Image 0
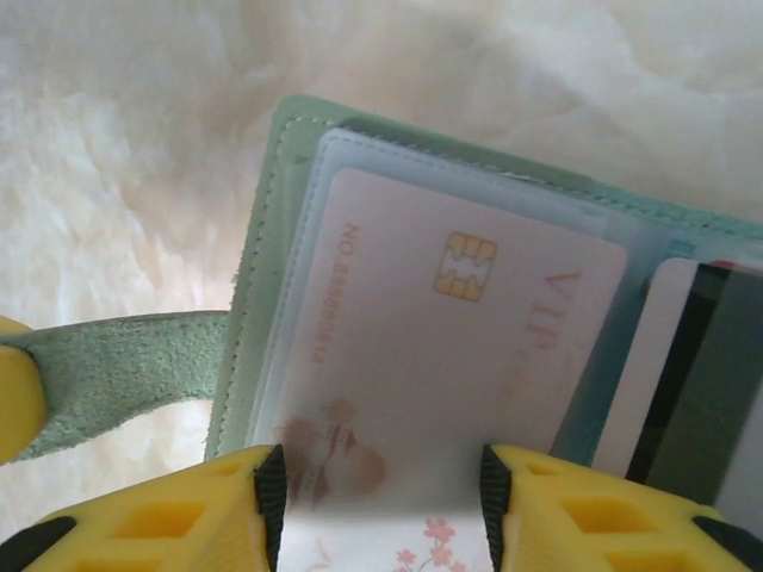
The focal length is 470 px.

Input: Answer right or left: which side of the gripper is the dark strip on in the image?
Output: right
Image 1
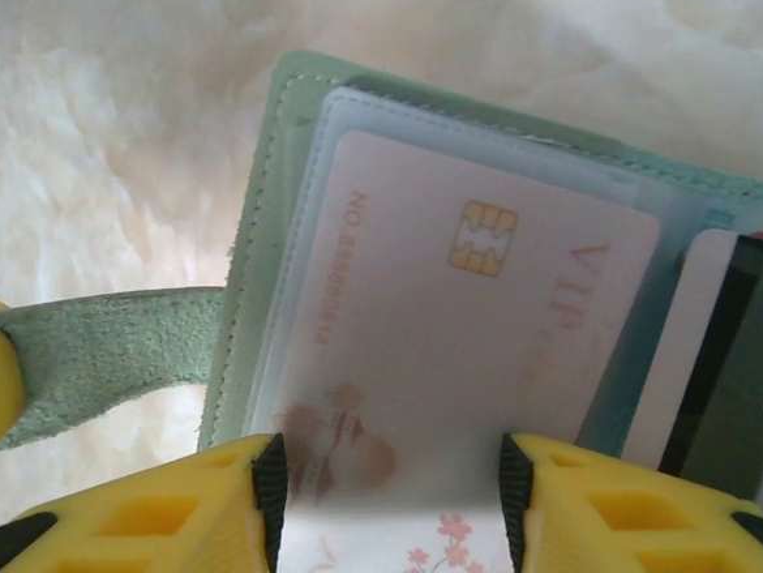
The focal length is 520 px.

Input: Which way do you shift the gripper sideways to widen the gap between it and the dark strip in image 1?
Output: left
